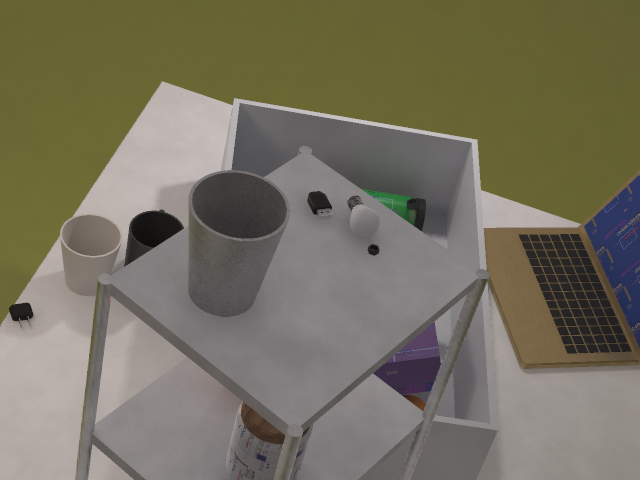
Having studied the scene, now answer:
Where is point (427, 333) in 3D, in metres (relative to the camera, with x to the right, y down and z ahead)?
(0.153, 0.133, 2.009)

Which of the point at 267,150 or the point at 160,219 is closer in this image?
the point at 160,219

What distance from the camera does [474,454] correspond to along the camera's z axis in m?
1.90

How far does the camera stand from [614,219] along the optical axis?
2.37 metres

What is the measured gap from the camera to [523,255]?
2359mm

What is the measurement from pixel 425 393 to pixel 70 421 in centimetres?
52.6

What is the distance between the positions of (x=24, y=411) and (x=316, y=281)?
2.613 feet

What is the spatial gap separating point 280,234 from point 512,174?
2375 millimetres

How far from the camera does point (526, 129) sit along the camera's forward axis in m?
3.64

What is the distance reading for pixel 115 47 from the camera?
3.57 metres

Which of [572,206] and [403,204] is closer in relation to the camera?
[403,204]

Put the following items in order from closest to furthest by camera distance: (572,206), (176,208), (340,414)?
(340,414) → (176,208) → (572,206)

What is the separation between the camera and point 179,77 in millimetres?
3529

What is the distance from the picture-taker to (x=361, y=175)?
2349 millimetres

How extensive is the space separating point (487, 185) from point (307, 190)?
83.18 inches

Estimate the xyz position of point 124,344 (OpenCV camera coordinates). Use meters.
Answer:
(-0.286, 0.153, 2.075)

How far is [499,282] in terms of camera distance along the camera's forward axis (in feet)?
7.55
